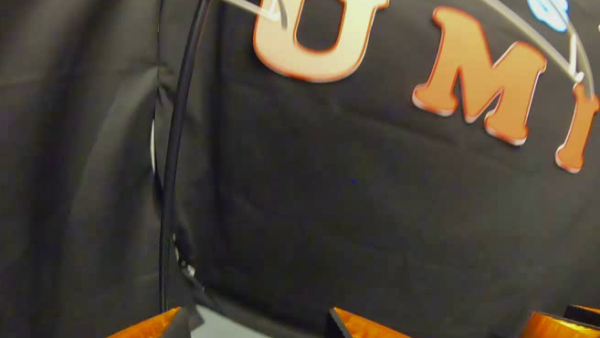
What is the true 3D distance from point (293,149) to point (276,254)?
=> 337 millimetres
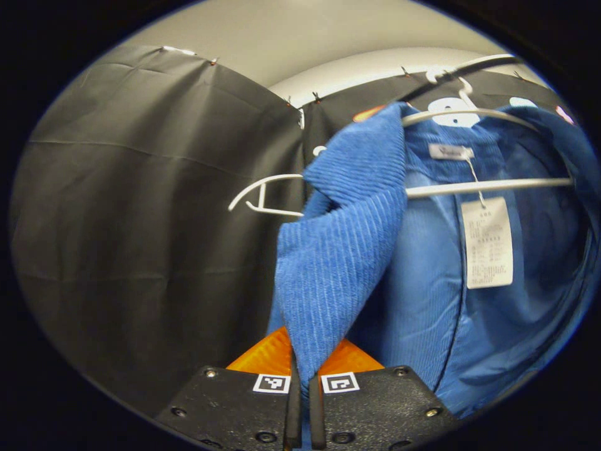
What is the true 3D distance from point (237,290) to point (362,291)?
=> 620 millimetres
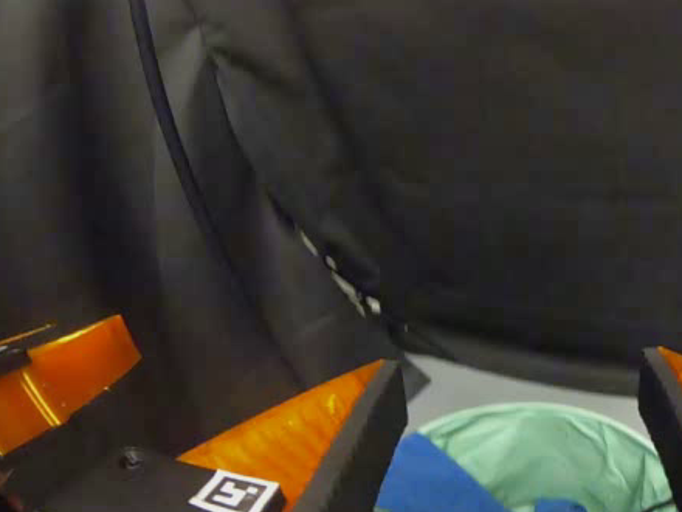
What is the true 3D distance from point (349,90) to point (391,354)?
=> 796 millimetres
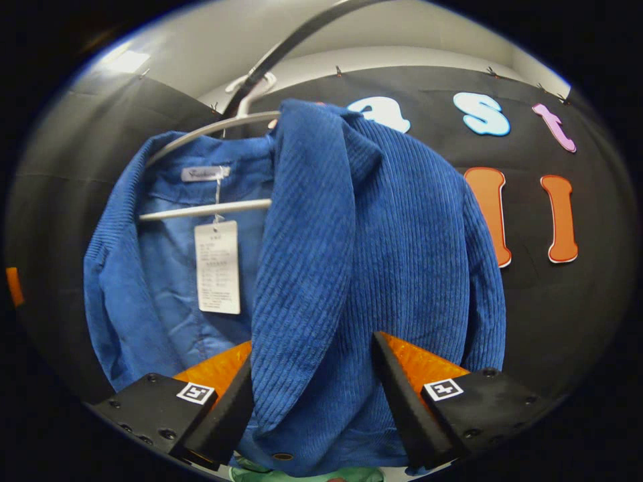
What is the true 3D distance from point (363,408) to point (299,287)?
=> 122 millimetres
